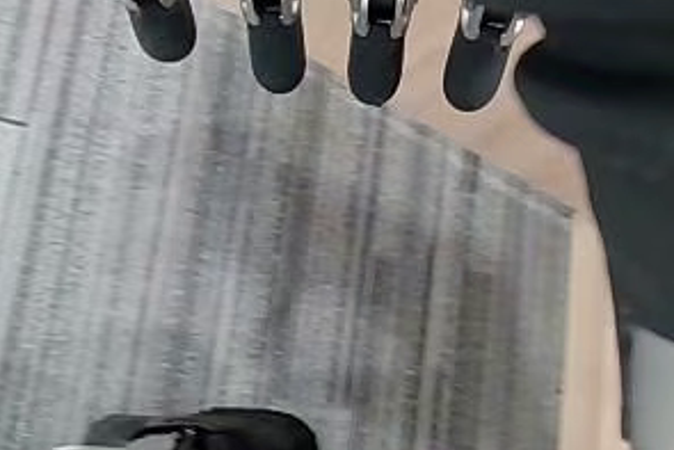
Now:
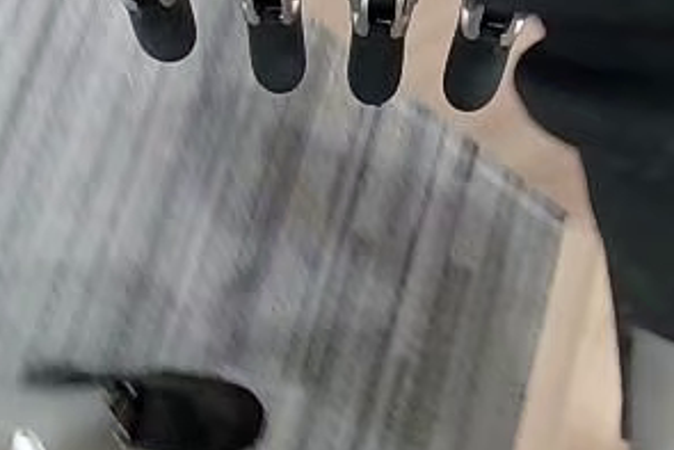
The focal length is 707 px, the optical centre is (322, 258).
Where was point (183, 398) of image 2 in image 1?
[239, 434]
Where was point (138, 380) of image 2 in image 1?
[194, 421]
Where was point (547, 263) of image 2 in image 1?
[569, 258]
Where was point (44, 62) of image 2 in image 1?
[69, 132]
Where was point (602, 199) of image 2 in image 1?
on the gripper
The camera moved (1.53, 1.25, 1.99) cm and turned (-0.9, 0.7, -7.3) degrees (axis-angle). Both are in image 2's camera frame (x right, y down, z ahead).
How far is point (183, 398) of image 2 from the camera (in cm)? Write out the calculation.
Match in image 1: (239, 434)
Lens distortion: small
With the camera's turn undone = (239, 434) rotated by (0.9, -0.7, 7.3) degrees = (210, 410)
Disparity in x = 210 − 183 = 27 px
Pixels from centre = 210 − 322 = -112 px
Depth = (focal length × move right − pixels from centre × move ahead) / disparity = (707 × 1.53 − (-112) × 1.99) / 27 = (1081.71 − (-222.88)) / 27 = 1304.59 / 27 = 48.3 cm
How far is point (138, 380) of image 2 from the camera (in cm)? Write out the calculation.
Match in image 1: (194, 421)
Lens distortion: small
With the camera's turn undone = (194, 421) rotated by (0.9, -0.7, 7.3) degrees = (167, 392)
Disparity in x = 167 − 138 = 29 px
Pixels from centre = 167 − 322 = -155 px
Depth = (focal length × move right − pixels from centre × move ahead) / disparity = (707 × 1.53 − (-155) × 1.99) / 29 = (1081.71 − (-308.45)) / 29 = 1390.16 / 29 = 47.9 cm
